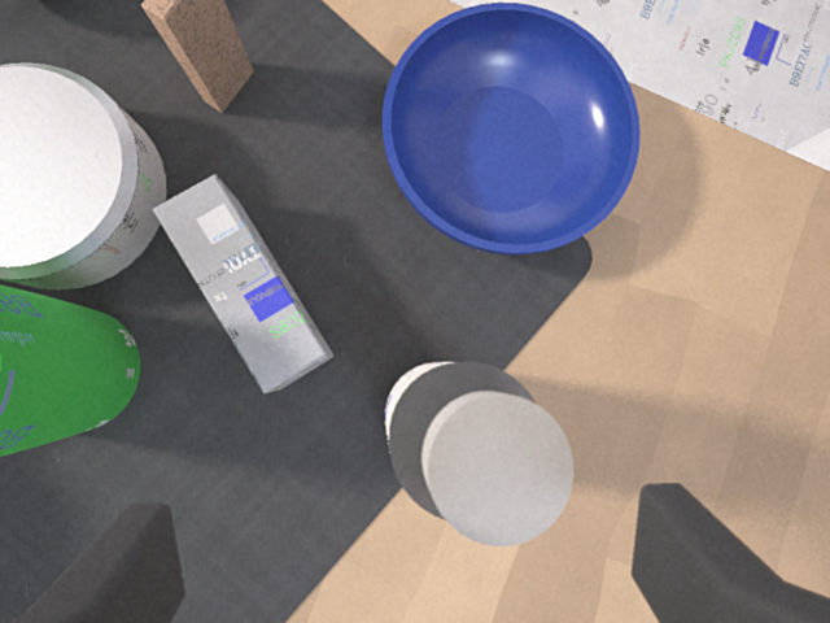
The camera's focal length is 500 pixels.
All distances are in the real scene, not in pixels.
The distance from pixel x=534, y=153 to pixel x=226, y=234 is 14cm.
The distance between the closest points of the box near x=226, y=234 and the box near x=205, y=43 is 4cm.
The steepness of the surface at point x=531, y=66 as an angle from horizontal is 32 deg.
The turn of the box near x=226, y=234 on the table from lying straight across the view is 58 deg.
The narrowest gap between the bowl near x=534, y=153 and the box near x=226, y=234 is 6cm.
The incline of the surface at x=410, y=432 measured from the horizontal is 70 deg.
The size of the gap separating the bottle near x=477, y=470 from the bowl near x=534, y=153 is 5cm.
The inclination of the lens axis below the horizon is 83 deg.
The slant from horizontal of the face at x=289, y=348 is 0 deg.
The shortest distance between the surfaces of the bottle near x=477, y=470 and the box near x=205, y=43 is 14cm.
